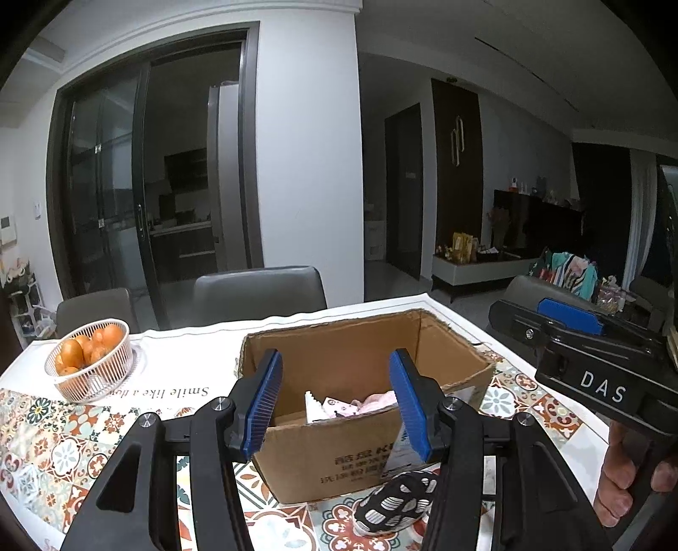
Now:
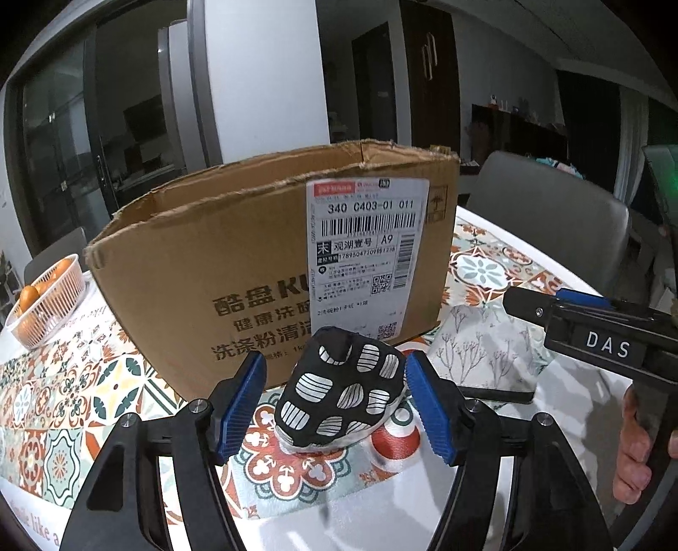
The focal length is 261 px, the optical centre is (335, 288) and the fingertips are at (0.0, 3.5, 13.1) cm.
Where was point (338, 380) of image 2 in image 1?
[406, 498]
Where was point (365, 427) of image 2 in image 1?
[411, 519]
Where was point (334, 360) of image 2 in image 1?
[409, 490]
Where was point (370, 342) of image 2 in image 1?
[425, 476]
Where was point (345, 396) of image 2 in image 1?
[407, 505]
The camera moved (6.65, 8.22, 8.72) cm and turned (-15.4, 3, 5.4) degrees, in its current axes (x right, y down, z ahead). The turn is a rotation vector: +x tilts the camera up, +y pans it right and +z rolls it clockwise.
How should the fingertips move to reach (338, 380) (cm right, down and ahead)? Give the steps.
Same point in image 1: (406, 498)
Lens distortion: too large to triangulate
Depth ≈ 12.9 cm
Right of the camera ≈ 0.2 cm
Down from the camera ≈ 4.8 cm
From the fingertips = (right, down, depth) - fingertips = (0.2, 4.8, 12.9) - (0.0, 3.5, 13.1) = (0.2, 1.3, -0.2) cm
Between the fingers? maybe
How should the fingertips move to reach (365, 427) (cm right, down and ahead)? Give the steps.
Same point in image 1: (411, 519)
Lens distortion: too large to triangulate
Depth ≈ 14.9 cm
Right of the camera ≈ 1.9 cm
Down from the camera ≈ 8.9 cm
From the fingertips = (right, down, depth) - fingertips = (1.9, 8.9, 14.9) - (0.0, 3.5, 13.1) = (1.9, 5.4, 1.8) cm
Between the fingers? no
